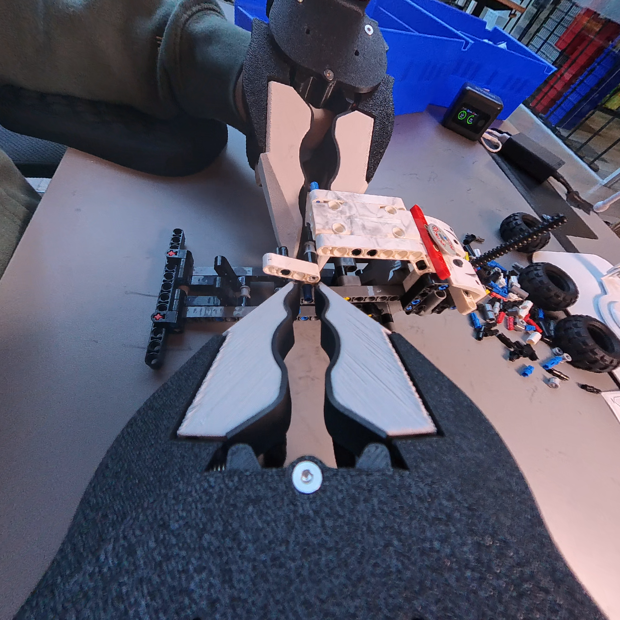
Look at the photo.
Estimate the camera's range to the half-built toy truck at pixel (362, 255). Use centimeters. Answer: 13.0 cm.
Need depth of the spot at (131, 5) from the camera. Use centimeters. Answer: 18.9 cm.
What's the camera depth reading for the spot at (578, 559) (centimeters)? Answer: 16.1 cm.
Check which of the spot at (281, 62) and the spot at (501, 215) is farther from the camera. Answer: The spot at (501, 215).
Work out how far the spot at (402, 350) is from the camera's viewpoint. Use centimeters. Answer: 8.9 cm.
How far do you reckon the half-built toy truck at pixel (362, 255) is from the spot at (281, 62) (centimeters)? Answer: 11.9 cm.
Quick one: depth of the spot at (552, 339) (centimeters)? Answer: 25.5 cm.
